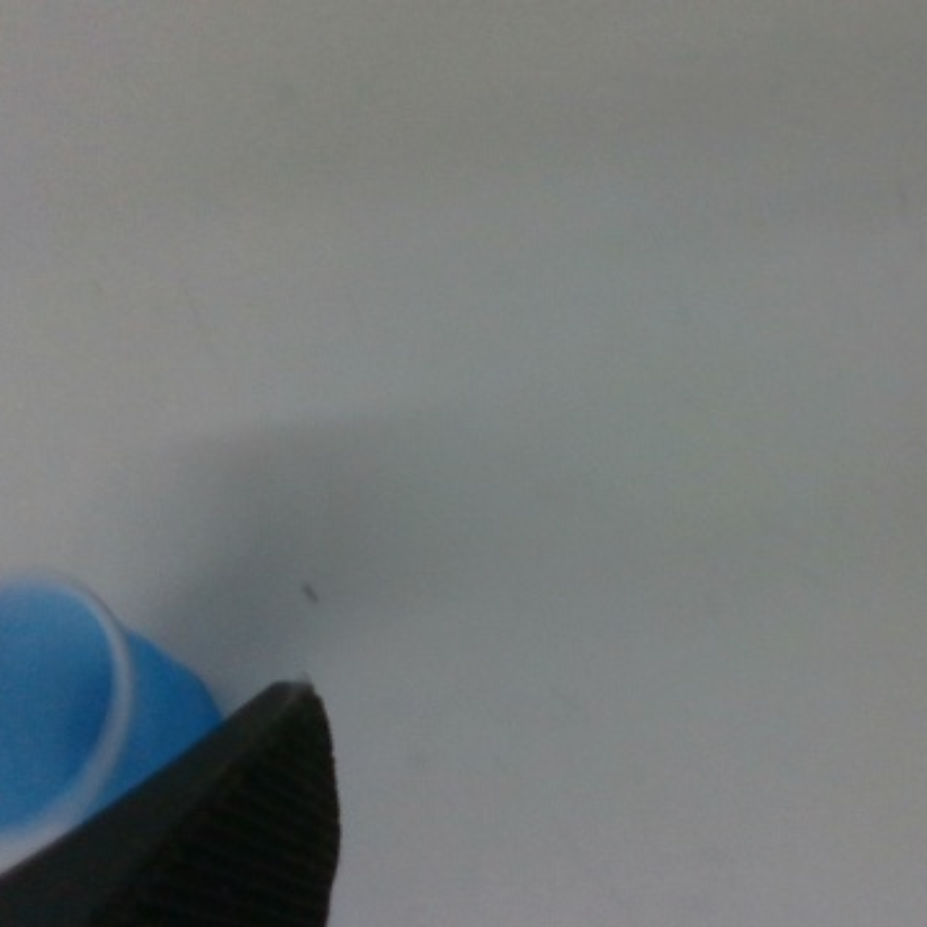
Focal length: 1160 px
Question: Determine if the end effector, advanced 100 mm along its pointing direction, would still be short of the cup at column 47, row 706. Return a boolean.
Answer: true

Question: Horizontally speaking, is the cup at column 47, row 706 right of the tool tip? Return a boolean.
Answer: false

